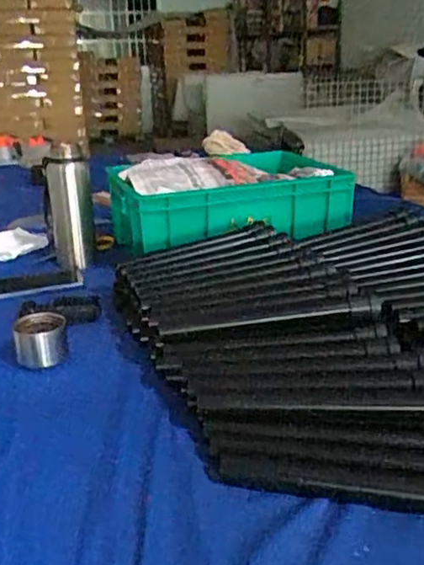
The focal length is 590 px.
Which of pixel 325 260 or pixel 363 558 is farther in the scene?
pixel 325 260

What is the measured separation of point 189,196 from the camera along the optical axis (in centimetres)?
93.3

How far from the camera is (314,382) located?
1.898 ft

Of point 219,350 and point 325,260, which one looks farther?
point 325,260

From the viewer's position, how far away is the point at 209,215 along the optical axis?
0.962 m

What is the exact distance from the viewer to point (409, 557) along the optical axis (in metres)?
0.431

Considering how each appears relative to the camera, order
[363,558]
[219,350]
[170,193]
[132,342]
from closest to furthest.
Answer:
1. [363,558]
2. [219,350]
3. [132,342]
4. [170,193]

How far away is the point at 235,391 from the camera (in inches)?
22.97

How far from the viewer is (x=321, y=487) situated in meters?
0.488

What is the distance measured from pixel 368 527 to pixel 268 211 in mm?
636

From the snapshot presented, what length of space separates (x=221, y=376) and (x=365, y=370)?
14.3 cm

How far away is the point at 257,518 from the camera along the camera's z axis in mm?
478

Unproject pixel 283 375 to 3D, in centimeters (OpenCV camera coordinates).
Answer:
(7.1, 9.3, 59.2)

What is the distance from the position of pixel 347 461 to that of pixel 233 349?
188mm

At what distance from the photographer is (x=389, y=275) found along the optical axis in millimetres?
734

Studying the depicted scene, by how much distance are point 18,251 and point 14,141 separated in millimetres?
1098

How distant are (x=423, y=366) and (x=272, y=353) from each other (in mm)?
153

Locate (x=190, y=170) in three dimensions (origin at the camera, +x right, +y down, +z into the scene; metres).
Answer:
(-0.038, -0.196, 1.026)

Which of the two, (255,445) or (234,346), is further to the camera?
(234,346)

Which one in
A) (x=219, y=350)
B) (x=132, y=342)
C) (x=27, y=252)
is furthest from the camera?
(x=27, y=252)

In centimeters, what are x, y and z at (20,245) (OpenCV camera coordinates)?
(-35.7, -6.9, 108.9)

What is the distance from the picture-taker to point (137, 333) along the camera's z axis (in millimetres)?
761

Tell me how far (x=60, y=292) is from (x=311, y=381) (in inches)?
18.45
